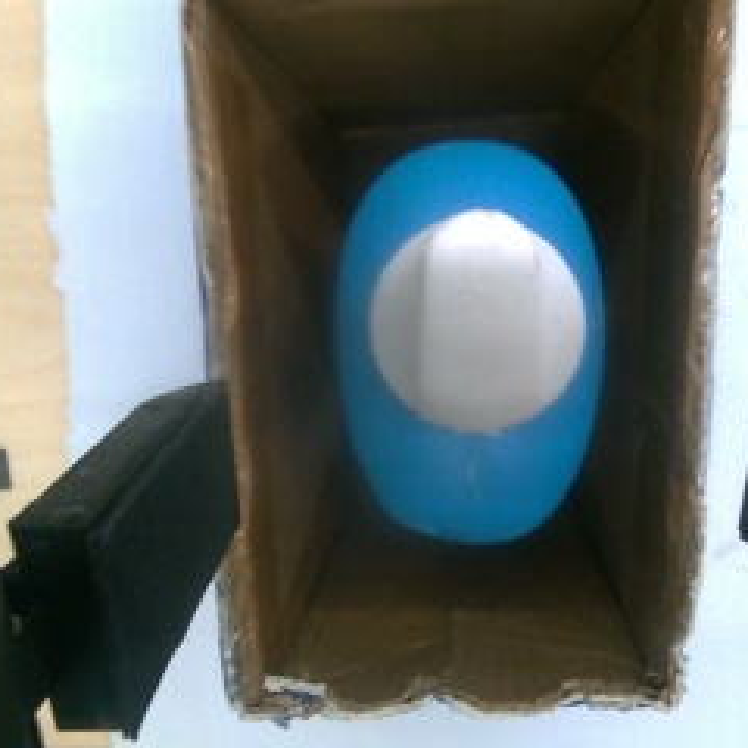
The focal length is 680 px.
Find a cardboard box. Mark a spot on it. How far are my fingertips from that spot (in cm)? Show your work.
Where the fingertips would meet: pixel (478, 420), depth ≈ 11.4 cm
Cardboard box: pixel (381, 618), depth ≈ 16.7 cm
Forward = object depth − fingertip depth = 16.7 − 11.4 = 5.3 cm
Right of the fingertips ≈ -1.9 cm
Down from the fingertips ≈ 5.3 cm
Straight-line distance = √(forward² + right² + down²) = √(5.3² + (-1.9)² + 5.3²) = 7.7 cm
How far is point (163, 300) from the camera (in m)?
0.307
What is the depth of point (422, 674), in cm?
14.6
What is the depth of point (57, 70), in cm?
30.1
